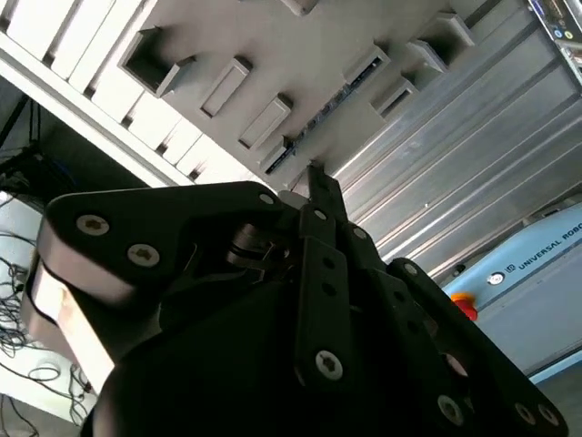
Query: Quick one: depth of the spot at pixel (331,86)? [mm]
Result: Somewhere near 313 mm.
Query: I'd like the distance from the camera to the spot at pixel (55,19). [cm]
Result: The depth is 29.8 cm.
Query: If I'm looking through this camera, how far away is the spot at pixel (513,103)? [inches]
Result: It's about 12.6 in away.
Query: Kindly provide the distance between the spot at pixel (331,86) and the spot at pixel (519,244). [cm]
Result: About 24.1 cm.
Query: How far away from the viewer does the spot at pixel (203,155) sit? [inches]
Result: Roughly 14.1 in from the viewpoint.
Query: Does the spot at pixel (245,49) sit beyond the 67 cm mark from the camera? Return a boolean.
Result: false
